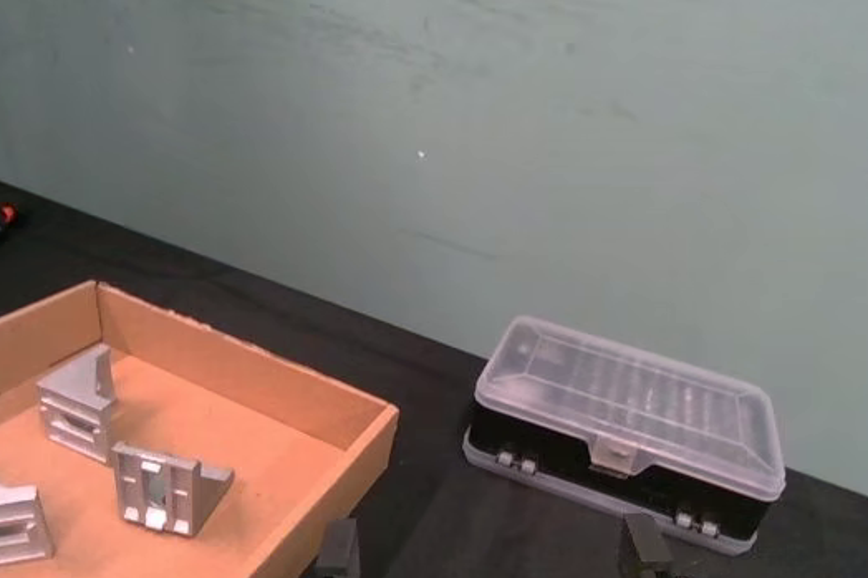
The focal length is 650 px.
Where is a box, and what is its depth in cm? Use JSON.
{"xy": [617, 428], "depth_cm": 32.5}
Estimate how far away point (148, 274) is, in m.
0.47
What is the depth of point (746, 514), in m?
0.31
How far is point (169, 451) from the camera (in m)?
0.32
